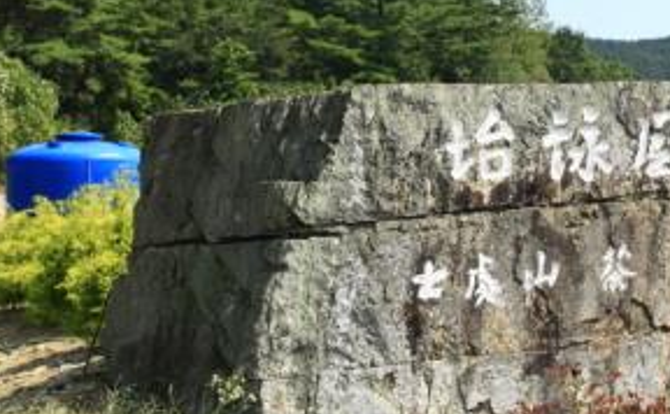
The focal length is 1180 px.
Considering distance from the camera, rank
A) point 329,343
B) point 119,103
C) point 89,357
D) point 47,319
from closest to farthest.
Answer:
point 329,343, point 89,357, point 47,319, point 119,103

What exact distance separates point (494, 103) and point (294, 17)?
2765 centimetres

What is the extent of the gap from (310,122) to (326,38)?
27.9 meters

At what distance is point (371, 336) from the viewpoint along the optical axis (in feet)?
19.1

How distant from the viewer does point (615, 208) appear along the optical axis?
6613 mm

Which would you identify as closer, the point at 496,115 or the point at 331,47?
the point at 496,115

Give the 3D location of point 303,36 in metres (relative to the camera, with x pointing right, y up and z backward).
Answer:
(-0.88, 4.85, -33.64)

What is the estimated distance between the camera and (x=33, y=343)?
9244 millimetres

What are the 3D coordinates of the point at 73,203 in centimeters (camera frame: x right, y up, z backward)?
(-215, 3, -983)

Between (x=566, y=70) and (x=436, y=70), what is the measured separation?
28.3 feet

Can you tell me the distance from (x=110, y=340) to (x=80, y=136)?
10.9m

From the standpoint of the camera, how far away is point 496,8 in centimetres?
3666

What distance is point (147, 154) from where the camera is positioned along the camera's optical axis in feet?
23.5

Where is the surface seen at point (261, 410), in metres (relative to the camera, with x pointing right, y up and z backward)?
(-0.35, -0.97, -5.60)

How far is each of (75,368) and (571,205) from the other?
11.7 ft

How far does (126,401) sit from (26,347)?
2.91 metres

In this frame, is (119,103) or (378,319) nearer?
(378,319)

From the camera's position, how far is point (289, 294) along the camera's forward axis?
566cm

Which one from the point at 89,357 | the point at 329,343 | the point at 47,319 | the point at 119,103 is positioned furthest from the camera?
the point at 119,103

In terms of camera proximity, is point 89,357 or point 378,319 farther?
point 89,357

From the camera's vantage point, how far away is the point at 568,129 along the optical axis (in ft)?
21.0

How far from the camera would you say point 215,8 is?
33.8 m

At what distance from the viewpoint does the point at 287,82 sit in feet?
106
